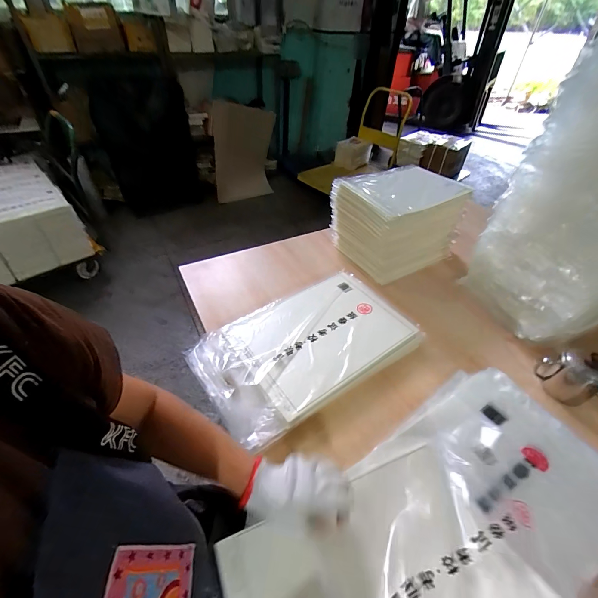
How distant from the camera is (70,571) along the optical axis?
188 mm

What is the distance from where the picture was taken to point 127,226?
2.46 m

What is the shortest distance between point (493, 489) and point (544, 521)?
7.2 centimetres

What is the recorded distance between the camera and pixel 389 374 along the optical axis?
669mm

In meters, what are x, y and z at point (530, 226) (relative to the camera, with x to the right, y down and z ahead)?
(0.485, -0.151, 0.651)

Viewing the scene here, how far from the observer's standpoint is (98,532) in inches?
8.28

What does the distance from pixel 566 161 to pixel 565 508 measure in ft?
1.89

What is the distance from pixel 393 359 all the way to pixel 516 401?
241 millimetres

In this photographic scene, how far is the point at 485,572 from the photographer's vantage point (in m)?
0.41

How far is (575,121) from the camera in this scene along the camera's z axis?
518 mm

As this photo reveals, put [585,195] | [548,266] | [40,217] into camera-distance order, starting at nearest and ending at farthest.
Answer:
[585,195], [548,266], [40,217]

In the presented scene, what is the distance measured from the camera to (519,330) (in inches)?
29.76

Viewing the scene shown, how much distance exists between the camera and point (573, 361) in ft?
2.06

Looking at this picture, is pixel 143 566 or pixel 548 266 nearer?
pixel 143 566

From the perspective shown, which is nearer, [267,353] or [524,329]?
[267,353]

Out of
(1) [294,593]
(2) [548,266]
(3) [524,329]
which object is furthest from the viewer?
(3) [524,329]

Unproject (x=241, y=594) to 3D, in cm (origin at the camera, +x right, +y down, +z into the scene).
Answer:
(-7.2, 36.8, 38.8)

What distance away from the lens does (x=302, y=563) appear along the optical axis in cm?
39.8

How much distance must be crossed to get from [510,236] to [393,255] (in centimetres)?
27.1

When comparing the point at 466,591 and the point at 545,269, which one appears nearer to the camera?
the point at 466,591

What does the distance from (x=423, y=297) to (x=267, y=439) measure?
0.61m

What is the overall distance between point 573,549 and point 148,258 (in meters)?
2.53

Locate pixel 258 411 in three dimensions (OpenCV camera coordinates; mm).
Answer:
(-74, 207, 569)
